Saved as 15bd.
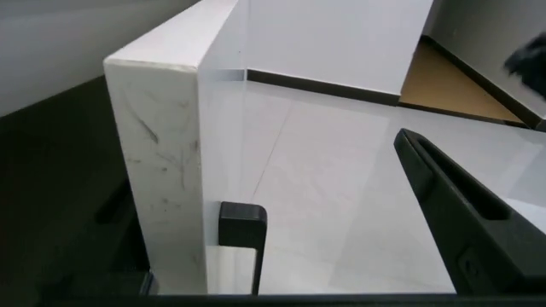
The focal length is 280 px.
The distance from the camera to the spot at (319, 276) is 2.4 feet.
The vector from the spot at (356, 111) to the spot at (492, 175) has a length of 2.4 feet.
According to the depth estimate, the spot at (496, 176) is 4.1 feet from the camera.
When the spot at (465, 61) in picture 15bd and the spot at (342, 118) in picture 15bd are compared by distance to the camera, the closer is the spot at (342, 118) in picture 15bd.
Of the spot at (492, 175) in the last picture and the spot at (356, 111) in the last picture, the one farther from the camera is the spot at (356, 111) in the last picture.
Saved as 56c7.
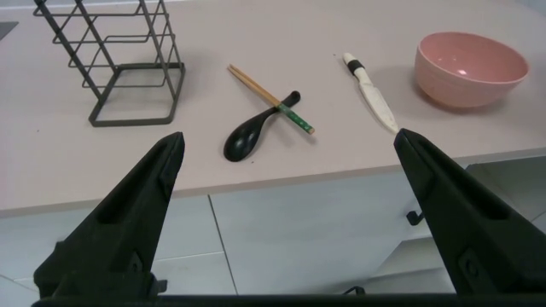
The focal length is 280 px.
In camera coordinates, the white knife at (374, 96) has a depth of 1.4 feet.
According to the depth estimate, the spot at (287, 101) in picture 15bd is 5.3 feet from the camera.
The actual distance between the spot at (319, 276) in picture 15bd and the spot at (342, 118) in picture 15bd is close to 3.3 feet.
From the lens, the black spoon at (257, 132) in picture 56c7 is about 1.2 feet away.
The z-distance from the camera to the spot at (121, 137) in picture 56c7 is 1.3 feet.
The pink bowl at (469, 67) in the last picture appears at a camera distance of 1.5 feet.
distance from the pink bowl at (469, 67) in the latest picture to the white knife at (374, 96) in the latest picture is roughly 0.6 feet
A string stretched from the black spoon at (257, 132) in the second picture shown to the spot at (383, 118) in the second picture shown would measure 0.6 feet.
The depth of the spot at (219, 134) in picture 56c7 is 1.3 feet.
